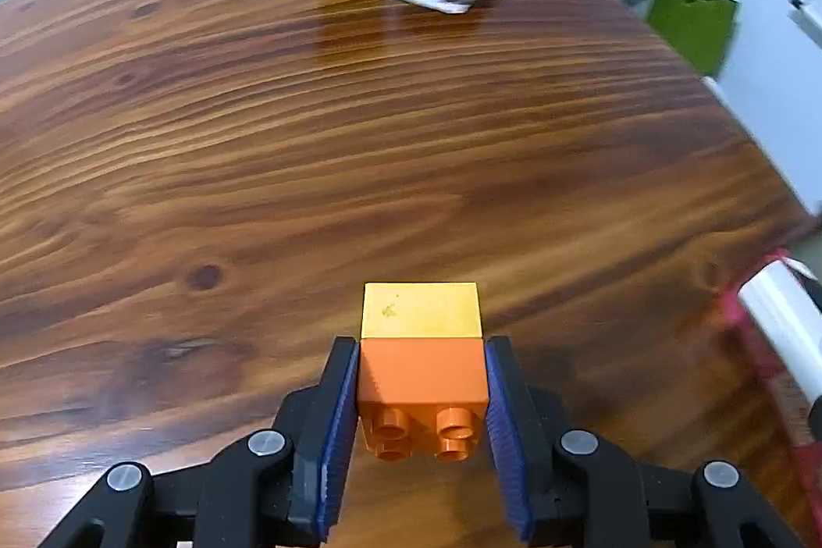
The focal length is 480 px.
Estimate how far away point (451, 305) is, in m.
0.126
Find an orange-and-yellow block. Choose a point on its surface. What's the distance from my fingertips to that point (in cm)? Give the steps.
Where the fingertips would meet: pixel (414, 354), depth: about 13.1 cm
Orange-and-yellow block: pixel (422, 392), depth: about 11.0 cm
Forward = object depth - fingertip depth = 11.0 - 13.1 = -2.1 cm
Right of the fingertips: about 0.2 cm
Down from the fingertips: about 0.4 cm
Straight-line distance = sqrt(forward^2 + right^2 + down^2) = sqrt((-2.1)^2 + 0.2^2 + 0.4^2) = 2.1 cm
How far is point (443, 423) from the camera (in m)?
0.109
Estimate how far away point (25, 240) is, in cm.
23.1
